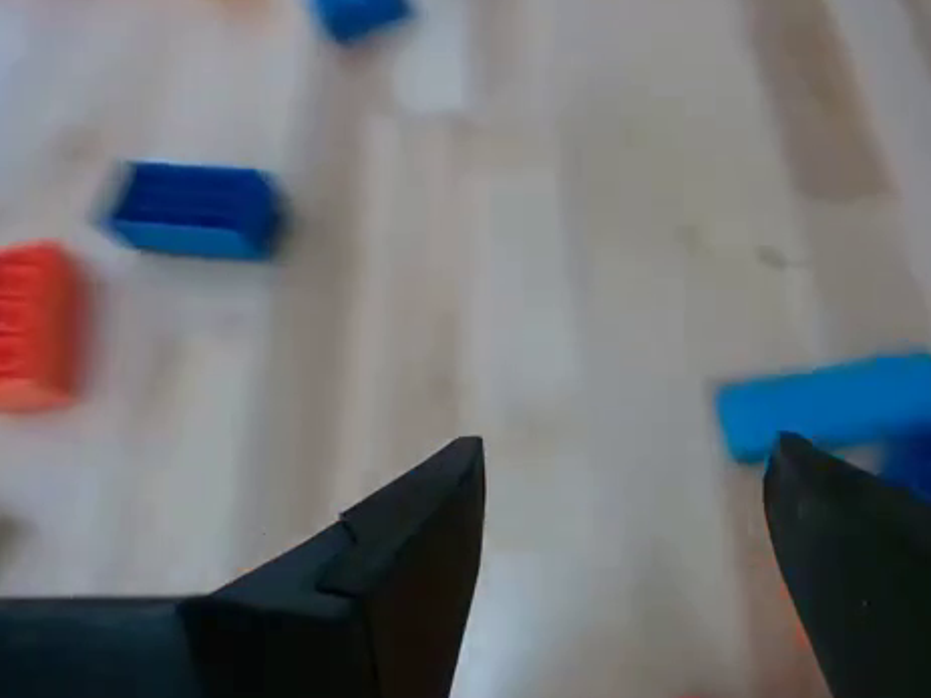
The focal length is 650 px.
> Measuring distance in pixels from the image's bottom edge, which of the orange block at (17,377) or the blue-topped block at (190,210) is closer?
the orange block
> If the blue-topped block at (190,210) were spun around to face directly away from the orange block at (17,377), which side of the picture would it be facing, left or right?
right
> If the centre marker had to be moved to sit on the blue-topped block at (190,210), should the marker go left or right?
left
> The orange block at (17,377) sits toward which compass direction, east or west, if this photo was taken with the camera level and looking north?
west
